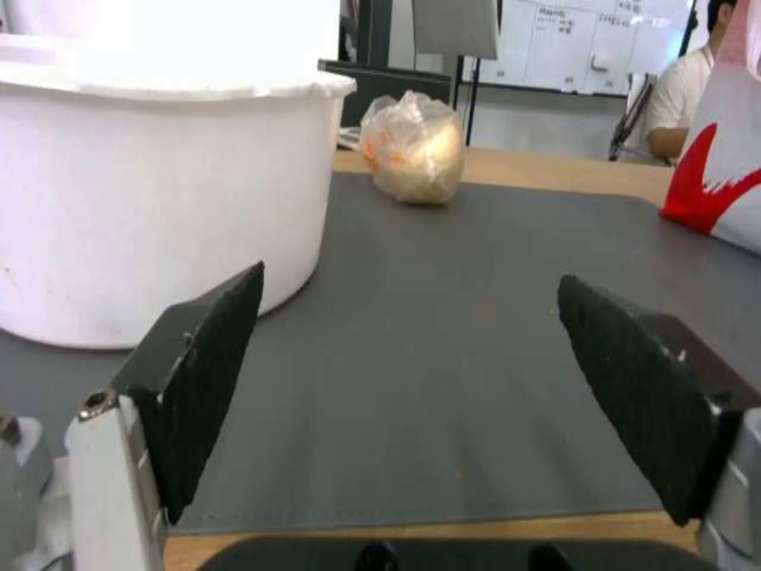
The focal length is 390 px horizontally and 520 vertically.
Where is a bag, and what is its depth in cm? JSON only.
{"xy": [411, 139], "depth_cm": 35.6}
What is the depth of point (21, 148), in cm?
12.2
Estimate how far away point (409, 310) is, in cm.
22.0
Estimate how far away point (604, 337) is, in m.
0.105
